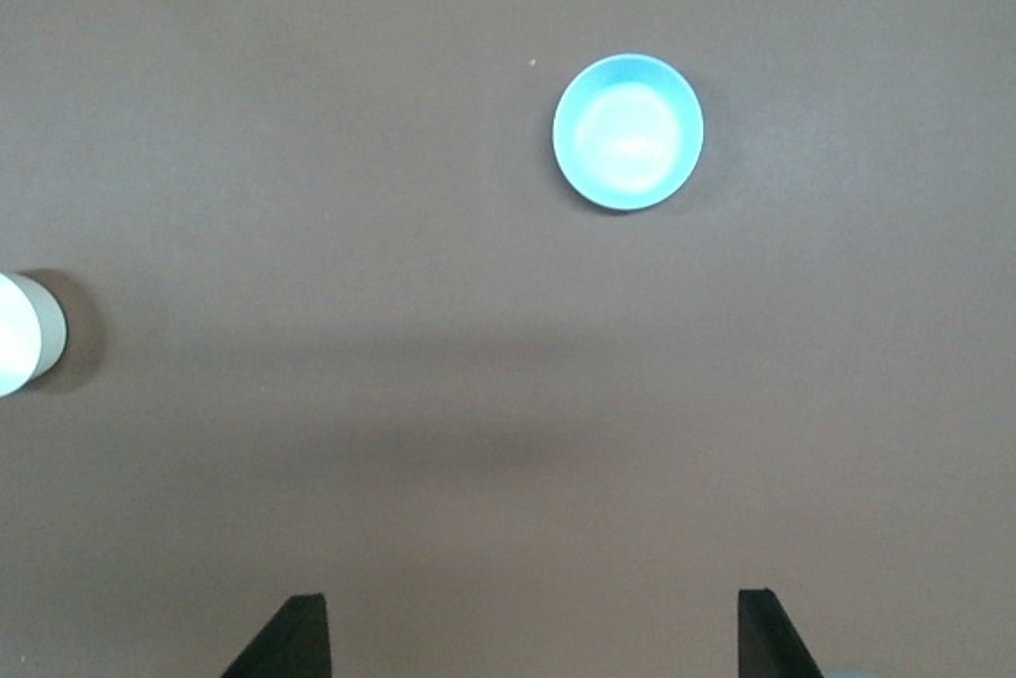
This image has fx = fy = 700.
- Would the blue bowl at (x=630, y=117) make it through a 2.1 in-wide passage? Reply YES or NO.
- NO
